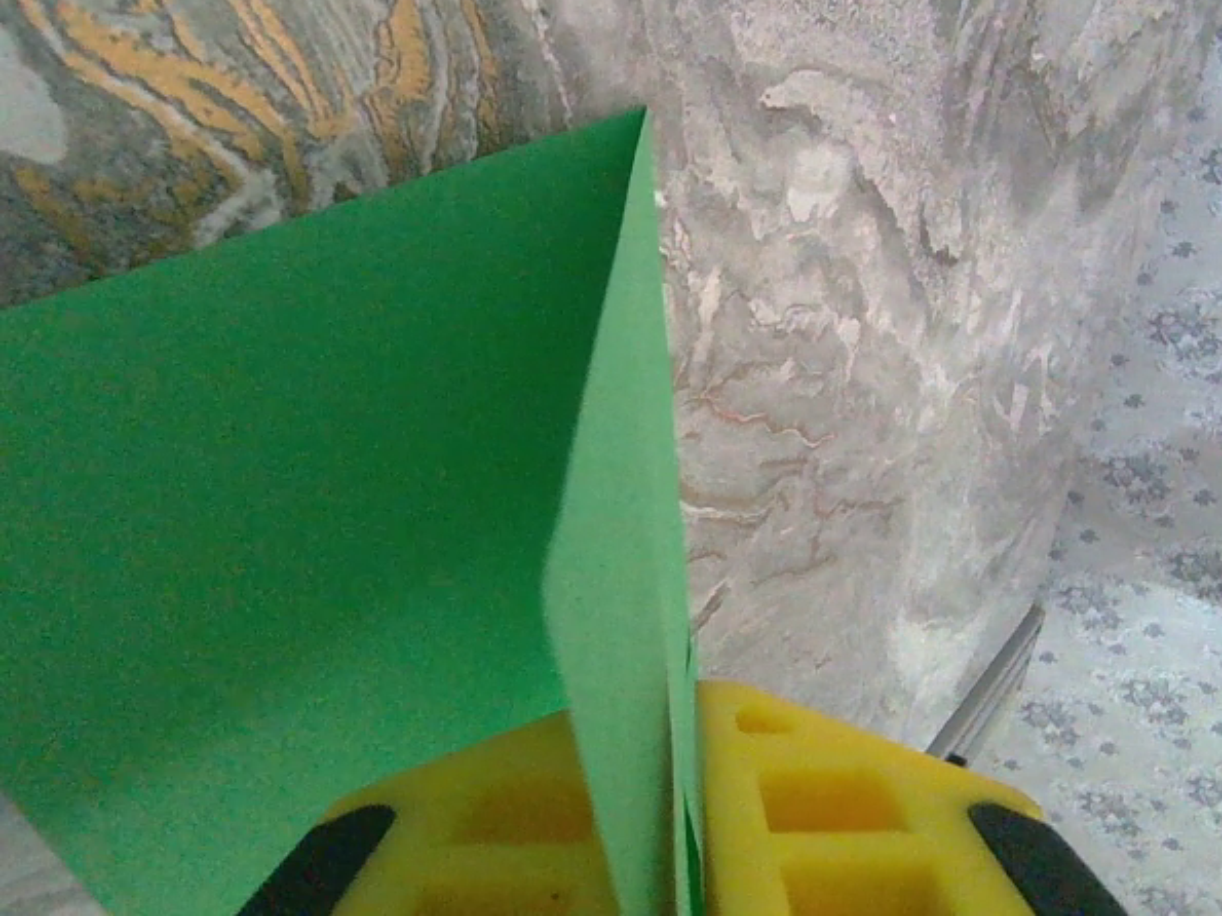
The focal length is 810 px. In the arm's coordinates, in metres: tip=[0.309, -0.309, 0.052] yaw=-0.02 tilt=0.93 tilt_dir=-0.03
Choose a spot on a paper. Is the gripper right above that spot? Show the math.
Paper: at (309, 526)
Spot straight below the gripper: (510, 629)
Error right in the image ~ -0.021 m
Error up in the image ~ 0.027 m
Image right, in the arm's axes = (cos(yaw), sin(yaw)) = (cos(-0.02), sin(-0.02)) = (1.000, -0.020)
Image up, in the arm's axes = (-sin(yaw), cos(yaw)) = (0.020, 1.000)
Move = error right * image right + error up * image up = -0.021 * (1.000, -0.020) + 0.027 * (0.020, 1.000) = (-0.020, 0.027) m
Goal = tip + move = (0.309, -0.309) + (-0.020, 0.027) = (0.289, -0.282) m
Length of the move = sqrt((-0.020)**2 + 0.027**2) = 0.034 m
Lined up (within 0.02 m)? 0.034 >= 0.02, so no
